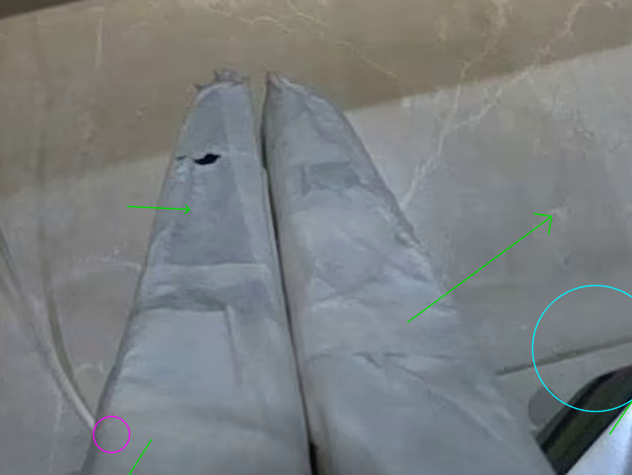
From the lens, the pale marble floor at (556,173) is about 0.74 m away.
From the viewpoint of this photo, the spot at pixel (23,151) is 0.69 m away.
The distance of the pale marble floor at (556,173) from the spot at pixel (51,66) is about 0.38 m.
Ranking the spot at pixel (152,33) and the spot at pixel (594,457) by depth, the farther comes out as the spot at pixel (152,33).
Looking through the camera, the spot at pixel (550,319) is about 0.72 m away.
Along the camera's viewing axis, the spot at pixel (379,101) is 0.73 m out.
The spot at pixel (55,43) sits 0.71 m from the camera.
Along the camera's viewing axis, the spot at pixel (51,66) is 0.70 m out.
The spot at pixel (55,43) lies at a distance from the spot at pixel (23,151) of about 0.09 m.
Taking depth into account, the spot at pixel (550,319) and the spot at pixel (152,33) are 0.36 m apart.
